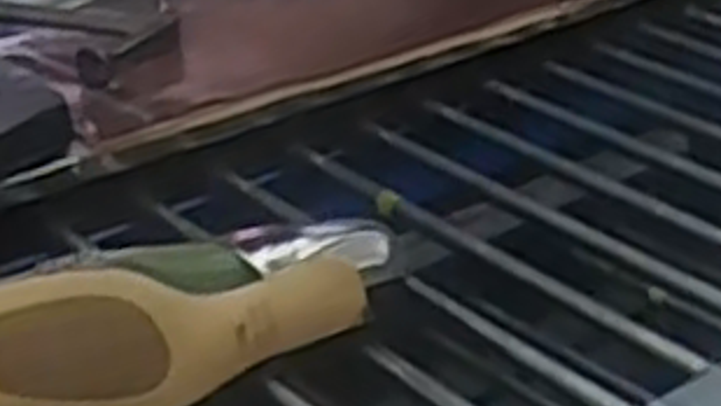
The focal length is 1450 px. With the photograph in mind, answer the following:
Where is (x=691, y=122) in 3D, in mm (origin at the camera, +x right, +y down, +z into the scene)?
(260, -63, 1125)

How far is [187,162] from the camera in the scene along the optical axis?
107.9cm

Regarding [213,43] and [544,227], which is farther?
[213,43]

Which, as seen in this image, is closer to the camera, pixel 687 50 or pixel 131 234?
pixel 131 234

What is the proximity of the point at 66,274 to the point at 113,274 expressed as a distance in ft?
0.077

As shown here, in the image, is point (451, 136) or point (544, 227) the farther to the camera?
point (451, 136)

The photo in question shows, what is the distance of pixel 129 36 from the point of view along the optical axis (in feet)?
3.640

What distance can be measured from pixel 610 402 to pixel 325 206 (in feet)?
1.042

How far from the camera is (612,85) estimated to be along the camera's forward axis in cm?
118.4

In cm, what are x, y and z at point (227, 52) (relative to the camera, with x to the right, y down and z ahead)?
(-10.2, -11.7, 114.2)

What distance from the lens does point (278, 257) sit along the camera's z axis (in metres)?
0.802

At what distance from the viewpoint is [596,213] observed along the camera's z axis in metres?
0.994

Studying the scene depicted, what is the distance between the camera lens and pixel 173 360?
0.763 meters

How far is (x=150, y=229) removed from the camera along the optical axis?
0.997 m

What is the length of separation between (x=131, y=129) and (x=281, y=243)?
0.244 m

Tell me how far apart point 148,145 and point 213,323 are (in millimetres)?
282

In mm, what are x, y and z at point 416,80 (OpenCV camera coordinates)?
(45, -99, 1172)

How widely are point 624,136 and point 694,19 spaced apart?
9.10 inches

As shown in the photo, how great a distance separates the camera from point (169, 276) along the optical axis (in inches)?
30.61

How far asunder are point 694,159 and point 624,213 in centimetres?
10.6

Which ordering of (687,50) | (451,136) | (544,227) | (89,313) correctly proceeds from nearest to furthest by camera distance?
(89,313)
(544,227)
(451,136)
(687,50)

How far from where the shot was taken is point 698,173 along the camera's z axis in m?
1.040

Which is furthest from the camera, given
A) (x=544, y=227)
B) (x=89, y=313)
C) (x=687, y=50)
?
(x=687, y=50)
